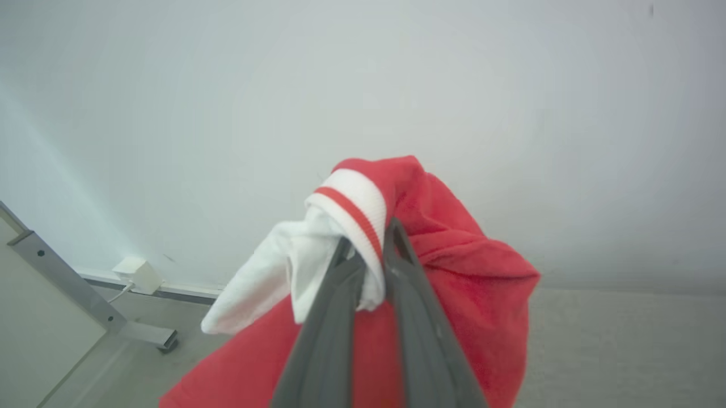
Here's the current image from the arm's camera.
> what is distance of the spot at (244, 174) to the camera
427 mm.
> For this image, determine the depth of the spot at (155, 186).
476 mm.
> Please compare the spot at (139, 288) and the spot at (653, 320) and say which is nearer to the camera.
The spot at (653, 320).
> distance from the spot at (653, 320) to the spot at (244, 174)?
550 mm.
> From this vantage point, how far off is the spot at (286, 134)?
379 mm.
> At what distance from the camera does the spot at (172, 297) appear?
653 mm.
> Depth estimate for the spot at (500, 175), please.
349 mm.
